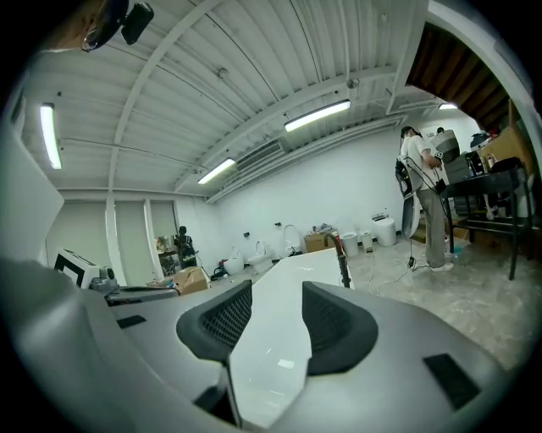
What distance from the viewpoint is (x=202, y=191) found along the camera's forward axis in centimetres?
535.8

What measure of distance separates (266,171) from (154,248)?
469.4 cm

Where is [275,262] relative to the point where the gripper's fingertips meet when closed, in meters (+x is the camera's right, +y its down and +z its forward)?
(0.238, 1.774, 4.690)

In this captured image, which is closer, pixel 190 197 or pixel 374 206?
pixel 374 206

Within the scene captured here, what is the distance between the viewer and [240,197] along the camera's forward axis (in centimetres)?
542.6

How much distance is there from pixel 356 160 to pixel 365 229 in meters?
2.20

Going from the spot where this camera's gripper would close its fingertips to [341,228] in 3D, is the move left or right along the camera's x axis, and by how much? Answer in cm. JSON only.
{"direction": "right", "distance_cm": 206.6}

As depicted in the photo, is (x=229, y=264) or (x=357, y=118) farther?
(x=229, y=264)

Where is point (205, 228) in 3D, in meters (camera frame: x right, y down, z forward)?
(-2.831, 0.585, 5.299)

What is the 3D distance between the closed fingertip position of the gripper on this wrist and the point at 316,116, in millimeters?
3321

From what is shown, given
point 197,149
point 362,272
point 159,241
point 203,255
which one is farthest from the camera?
point 203,255

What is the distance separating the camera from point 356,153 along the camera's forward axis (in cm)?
340.9

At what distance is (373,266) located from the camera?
207.3cm

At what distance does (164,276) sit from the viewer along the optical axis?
3.50 metres

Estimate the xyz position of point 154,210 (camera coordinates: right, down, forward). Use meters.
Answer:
(-4.299, -0.201, 3.849)

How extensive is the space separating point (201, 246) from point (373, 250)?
5894mm

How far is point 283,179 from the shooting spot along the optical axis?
456.1cm

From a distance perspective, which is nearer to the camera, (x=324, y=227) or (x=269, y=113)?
(x=269, y=113)

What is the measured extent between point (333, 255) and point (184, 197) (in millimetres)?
5754

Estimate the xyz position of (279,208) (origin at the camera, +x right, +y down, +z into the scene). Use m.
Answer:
(0.371, -0.258, 4.657)

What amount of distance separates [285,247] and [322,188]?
2.34m

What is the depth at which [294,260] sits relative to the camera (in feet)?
6.43

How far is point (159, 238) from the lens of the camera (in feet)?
12.41

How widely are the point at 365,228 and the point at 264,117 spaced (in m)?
4.12

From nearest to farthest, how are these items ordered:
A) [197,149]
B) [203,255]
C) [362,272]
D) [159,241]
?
1. [362,272]
2. [197,149]
3. [159,241]
4. [203,255]

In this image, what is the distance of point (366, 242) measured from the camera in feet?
8.98

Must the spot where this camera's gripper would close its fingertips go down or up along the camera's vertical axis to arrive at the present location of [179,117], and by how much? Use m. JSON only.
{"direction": "up", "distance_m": 2.026}
